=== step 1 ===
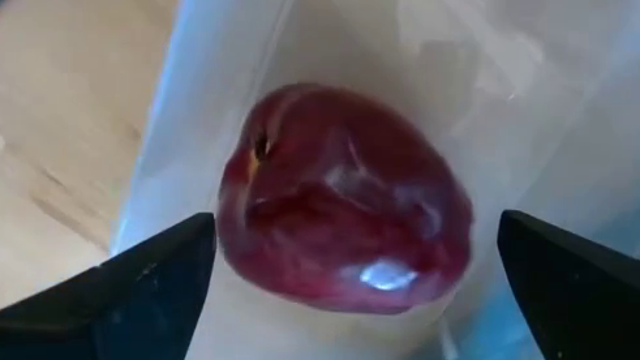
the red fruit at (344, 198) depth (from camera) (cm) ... 11
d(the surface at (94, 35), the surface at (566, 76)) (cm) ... 19
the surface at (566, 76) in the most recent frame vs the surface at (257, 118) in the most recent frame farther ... surface at (566, 76) in the most recent frame
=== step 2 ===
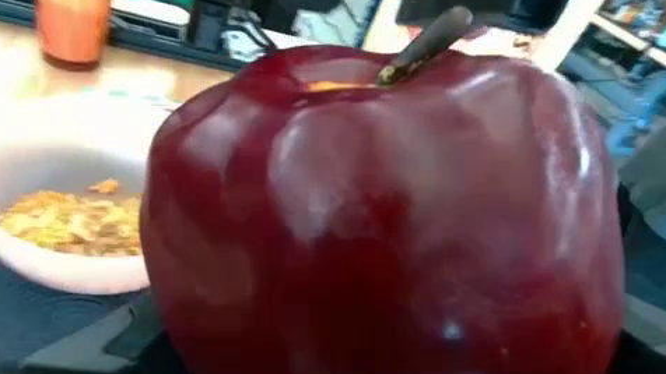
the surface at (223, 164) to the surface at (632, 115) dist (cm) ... 357
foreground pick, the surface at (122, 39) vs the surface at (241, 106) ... surface at (241, 106)
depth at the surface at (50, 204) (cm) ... 30
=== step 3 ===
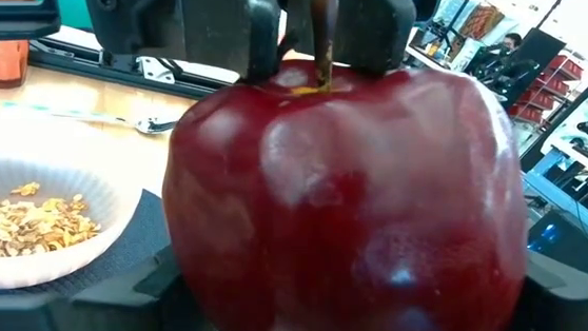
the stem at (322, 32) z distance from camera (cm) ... 7
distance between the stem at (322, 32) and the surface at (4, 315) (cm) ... 7
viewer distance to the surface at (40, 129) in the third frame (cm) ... 32
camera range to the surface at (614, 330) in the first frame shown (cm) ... 7
